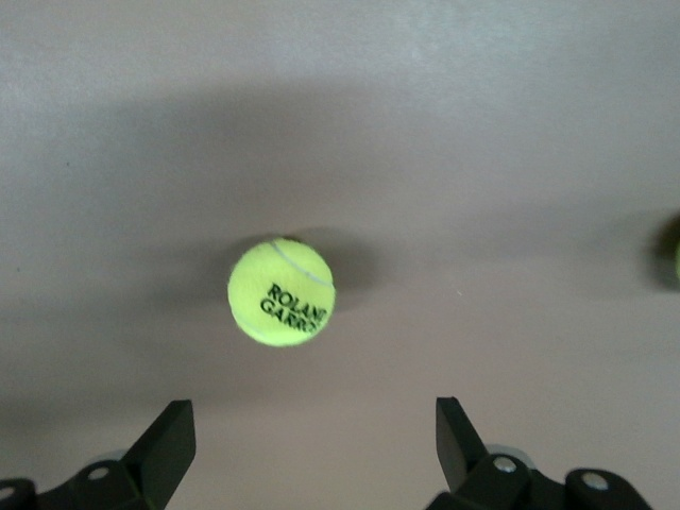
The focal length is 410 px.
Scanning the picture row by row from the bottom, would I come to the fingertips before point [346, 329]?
Yes.
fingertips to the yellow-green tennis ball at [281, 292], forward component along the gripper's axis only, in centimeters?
Around 7.8 cm.
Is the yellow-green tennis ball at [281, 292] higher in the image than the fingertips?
Yes.
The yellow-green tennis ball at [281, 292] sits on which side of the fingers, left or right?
Left.
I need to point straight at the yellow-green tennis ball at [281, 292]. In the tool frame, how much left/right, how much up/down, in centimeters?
2.4 cm to the left; 3.0 cm up.
